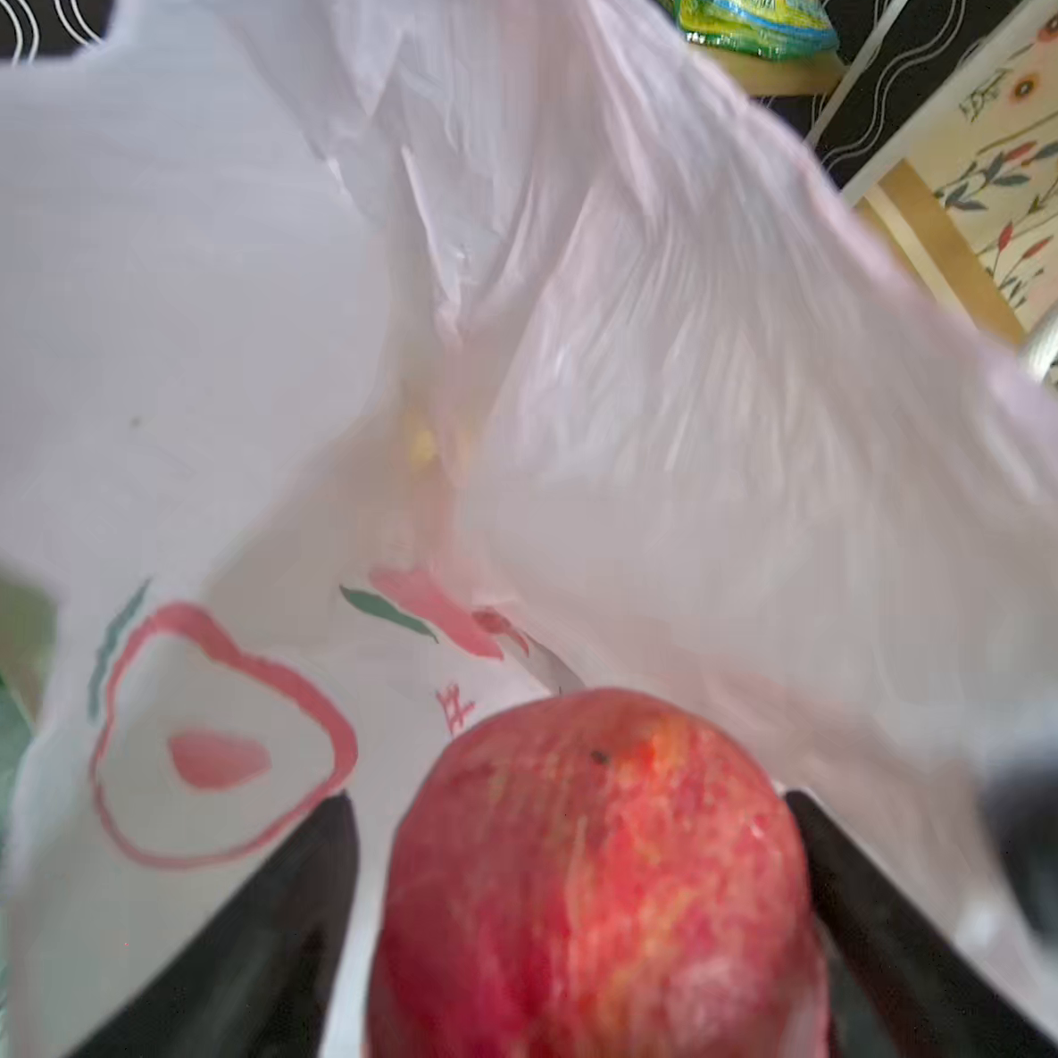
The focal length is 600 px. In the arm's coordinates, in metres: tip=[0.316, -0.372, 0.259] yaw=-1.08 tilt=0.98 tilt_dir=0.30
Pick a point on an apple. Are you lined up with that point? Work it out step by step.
Apple: pixel (592, 878)
Where the gripper would land, going straight down: (566, 835)
Gap right in the picture ≈ -0.006 m (as if seen from straight overhead; perspective puts the point's pixel right of the landing spot)
Gap up in the picture ≈ -0.003 m
Picture right, in the arm's axes = (cos(yaw), sin(yaw)) = (cos(-1.08), sin(-1.08)) = (0.471, -0.882)
Picture up, in the arm's axes = (-sin(yaw), cos(yaw)) = (0.882, 0.471)
Move = gap right × picture right + gap up × picture up = -0.006 × (0.471, -0.882) + (-0.003) × (0.882, 0.471) = (-0.005, 0.004) m
Target = tip + move = (0.316, -0.372) + (-0.005, 0.004) = (0.311, -0.368) m
Distance to move = √((-0.005)² + 0.004²) = 0.006 m
Lined up (within 0.02 m)? 0.006 < 0.02, so yes
